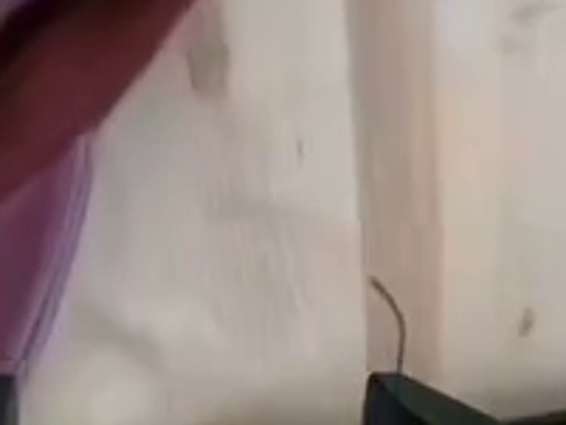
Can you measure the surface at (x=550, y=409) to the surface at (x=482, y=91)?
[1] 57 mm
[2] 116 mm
[2] 116 mm
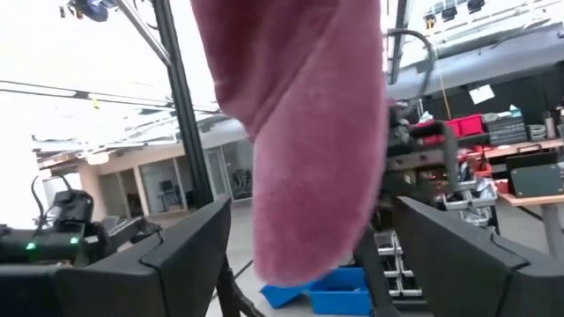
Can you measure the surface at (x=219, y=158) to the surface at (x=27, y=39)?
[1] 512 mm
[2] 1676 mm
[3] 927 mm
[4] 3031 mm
[4] 3031 mm
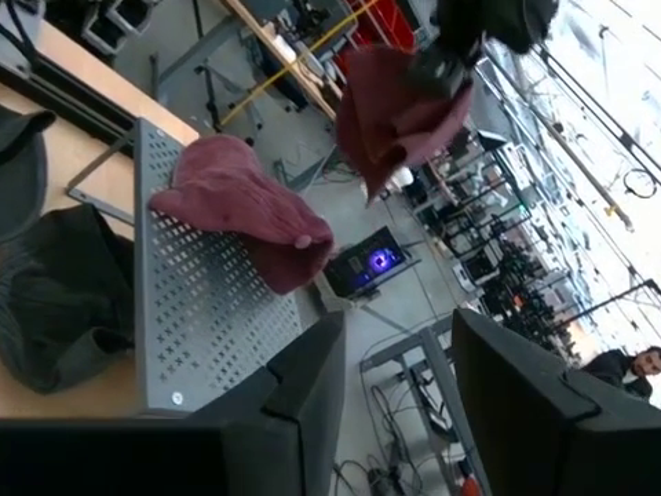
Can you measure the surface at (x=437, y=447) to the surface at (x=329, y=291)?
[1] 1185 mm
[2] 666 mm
[1] 1185 mm
